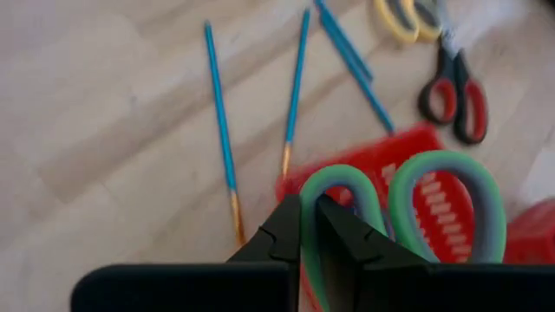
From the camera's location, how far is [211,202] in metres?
0.18

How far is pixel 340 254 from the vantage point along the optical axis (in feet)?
0.23

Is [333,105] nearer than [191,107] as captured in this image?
No

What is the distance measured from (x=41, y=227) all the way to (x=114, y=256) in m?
0.04

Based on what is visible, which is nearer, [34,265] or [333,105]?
[34,265]

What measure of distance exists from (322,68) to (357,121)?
54mm

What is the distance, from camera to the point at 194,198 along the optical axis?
173 mm

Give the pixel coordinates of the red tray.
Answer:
(416,152)

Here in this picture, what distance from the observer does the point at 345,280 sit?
66 mm

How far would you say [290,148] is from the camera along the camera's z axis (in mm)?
202

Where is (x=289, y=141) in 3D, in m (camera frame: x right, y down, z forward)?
(0.007, -0.012, 0.202)

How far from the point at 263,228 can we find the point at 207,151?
119 mm

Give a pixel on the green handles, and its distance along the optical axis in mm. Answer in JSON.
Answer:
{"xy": [408, 204], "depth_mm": 96}

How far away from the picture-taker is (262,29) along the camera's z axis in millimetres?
227

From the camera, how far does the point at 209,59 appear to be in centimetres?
20.4

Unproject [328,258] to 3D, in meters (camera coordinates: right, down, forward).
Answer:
(0.014, 0.029, 0.080)

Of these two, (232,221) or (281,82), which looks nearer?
(232,221)

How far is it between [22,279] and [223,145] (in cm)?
12.4

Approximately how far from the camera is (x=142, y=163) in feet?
0.56
